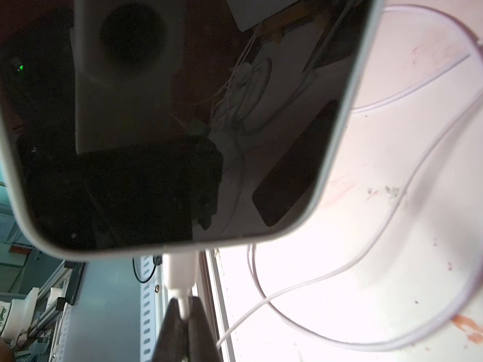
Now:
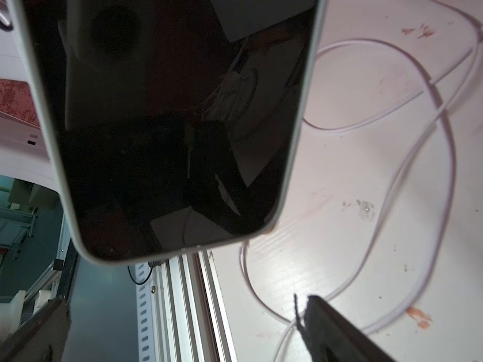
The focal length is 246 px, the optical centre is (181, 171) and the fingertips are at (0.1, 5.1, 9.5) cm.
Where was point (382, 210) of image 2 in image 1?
[416, 197]
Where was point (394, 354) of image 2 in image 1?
out of view
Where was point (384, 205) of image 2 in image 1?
[418, 191]
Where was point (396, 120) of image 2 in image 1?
[435, 90]
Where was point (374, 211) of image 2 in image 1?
[407, 198]
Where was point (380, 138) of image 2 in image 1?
[413, 114]
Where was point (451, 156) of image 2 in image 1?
out of view
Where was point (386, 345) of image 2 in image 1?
out of view
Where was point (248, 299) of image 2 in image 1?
[258, 302]
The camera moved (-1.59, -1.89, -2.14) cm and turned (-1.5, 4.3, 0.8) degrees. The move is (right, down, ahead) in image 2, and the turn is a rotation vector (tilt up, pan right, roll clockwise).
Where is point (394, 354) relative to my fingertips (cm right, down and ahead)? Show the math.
Same point in image 1: out of view, so can't triangulate
Depth by eye ≈ 16.4 cm
Right of the camera ≈ 14.2 cm
Down from the camera ≈ 11.4 cm
Offset = (right, down, depth) - fingertips = (14.2, 11.4, 16.4) - (0.1, 5.1, 9.5) = (14.1, 6.3, 6.9) cm
Between the fingers? no
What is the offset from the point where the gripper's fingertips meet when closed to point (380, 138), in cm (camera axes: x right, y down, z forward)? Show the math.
Same point in image 1: (413, 114)
Lens distortion: small
Corrected for the turn = (413, 114) rotated by (1.5, -4.3, -0.8) degrees = (381, 108)
Disparity in y = 108 - 138 = -30 px
Pixels from centre = 108 - 171 = -63 px
Depth = (focal length · move down - pixels from centre · move ahead) / disparity = (246 · (-1.89) - (-63) · (-2.14)) / (-30) = (-464.94 - 134.82) / (-30) = -599.76 / (-30) = 20.0 cm
Right of the camera ≈ 16.2 cm
Down from the camera ≈ -2.5 cm
Offset = (right, down, depth) - fingertips = (16.2, -2.5, 20.0) - (0.1, 5.1, 9.5) = (16.1, -7.6, 10.5) cm
Between the fingers? no
